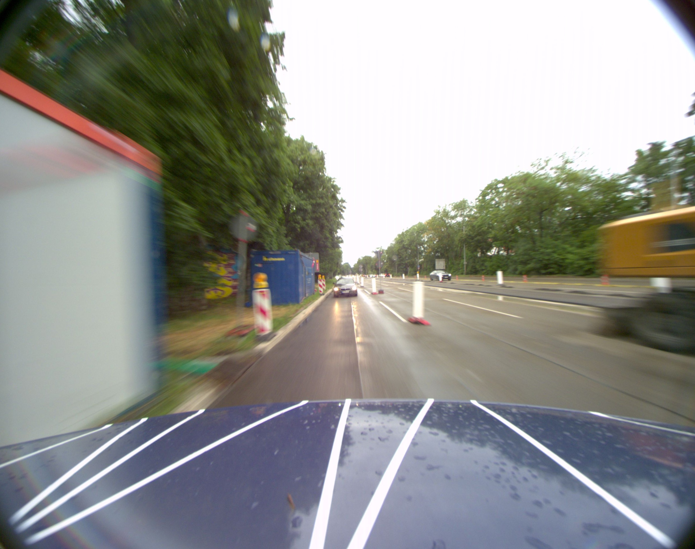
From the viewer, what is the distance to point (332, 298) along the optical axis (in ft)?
58.8

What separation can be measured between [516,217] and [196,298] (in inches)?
1397

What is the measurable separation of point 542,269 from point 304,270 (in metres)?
31.1

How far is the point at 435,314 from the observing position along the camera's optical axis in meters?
9.50

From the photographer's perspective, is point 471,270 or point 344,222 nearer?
point 344,222

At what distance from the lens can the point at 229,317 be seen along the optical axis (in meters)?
10.00

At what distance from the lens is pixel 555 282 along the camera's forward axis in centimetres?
2378

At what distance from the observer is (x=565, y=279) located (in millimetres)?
26002

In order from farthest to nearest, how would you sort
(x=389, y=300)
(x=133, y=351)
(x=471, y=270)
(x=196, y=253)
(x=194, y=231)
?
(x=471, y=270)
(x=389, y=300)
(x=196, y=253)
(x=194, y=231)
(x=133, y=351)

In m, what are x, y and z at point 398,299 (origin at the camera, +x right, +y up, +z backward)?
(3.19, -1.42, -15.68)

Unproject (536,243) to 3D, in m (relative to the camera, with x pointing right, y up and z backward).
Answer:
(25.60, 4.58, -33.26)

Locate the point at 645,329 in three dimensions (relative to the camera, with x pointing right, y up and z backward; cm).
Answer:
(531, -93, -437)

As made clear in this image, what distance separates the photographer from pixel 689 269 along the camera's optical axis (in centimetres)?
384

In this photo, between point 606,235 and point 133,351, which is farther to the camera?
point 606,235

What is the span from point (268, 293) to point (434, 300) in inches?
362

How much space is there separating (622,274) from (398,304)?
8.74 m

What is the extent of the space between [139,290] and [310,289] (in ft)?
42.6

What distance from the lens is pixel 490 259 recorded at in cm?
4664

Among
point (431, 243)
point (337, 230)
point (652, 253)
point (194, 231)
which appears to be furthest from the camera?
point (431, 243)

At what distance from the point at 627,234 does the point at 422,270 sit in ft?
247

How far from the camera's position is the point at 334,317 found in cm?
991

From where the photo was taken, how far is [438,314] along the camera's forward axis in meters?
9.32

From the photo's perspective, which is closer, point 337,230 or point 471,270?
point 337,230
